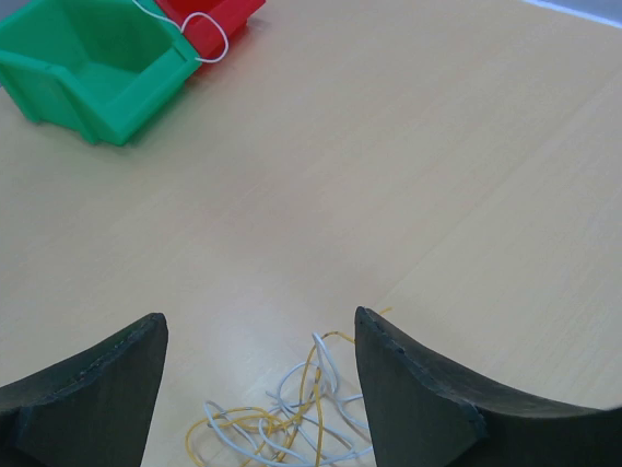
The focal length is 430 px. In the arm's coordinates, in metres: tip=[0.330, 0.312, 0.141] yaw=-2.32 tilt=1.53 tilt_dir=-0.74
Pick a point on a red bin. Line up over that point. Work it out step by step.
Red bin: at (208, 33)
Where the gripper would land: (296, 425)
Offset right in the image ≈ -0.066 m
Offset up in the image ≈ 0.353 m
Image right, in the arm's axes = (cos(yaw), sin(yaw)) = (cos(-2.32), sin(-2.32)) = (-0.681, -0.732)
Image up, in the arm's axes = (-sin(yaw), cos(yaw)) = (0.732, -0.681)
Move = offset right · image right + offset up · image up = -0.066 · (-0.681, -0.732) + 0.353 · (0.732, -0.681) = (0.303, -0.192) m
Target = tip + move = (0.330, 0.312) + (0.303, -0.192) = (0.633, 0.120) m
Distance to move = √(0.303² + (-0.192)²) = 0.359 m
Already lined up (within 0.02 m)? 0.359 ≥ 0.02, so no
